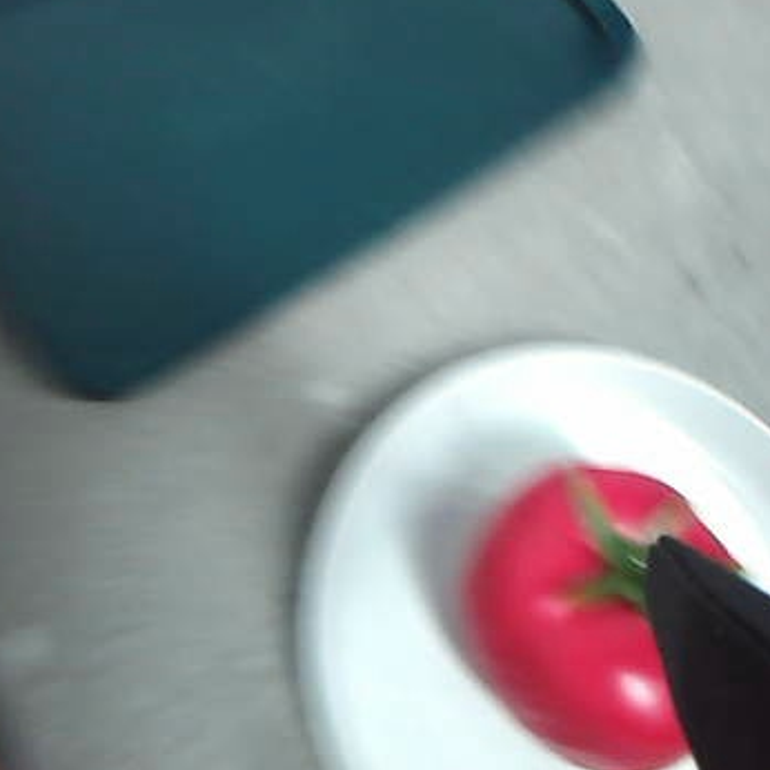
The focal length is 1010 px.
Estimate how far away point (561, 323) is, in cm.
36.7
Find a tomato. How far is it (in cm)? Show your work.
Position in the image: (559, 633)
Endpoints: (554, 747), (626, 473)
Span in the image = √((626 - 554)² + (747 - 473)²) = 283 px
Real span ≈ 7.9 cm
Depth = focal length · real span / span in the image = 1010 · 7.9 / 283 = 28.2 cm
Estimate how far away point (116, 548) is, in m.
0.32
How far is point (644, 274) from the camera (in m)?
0.38
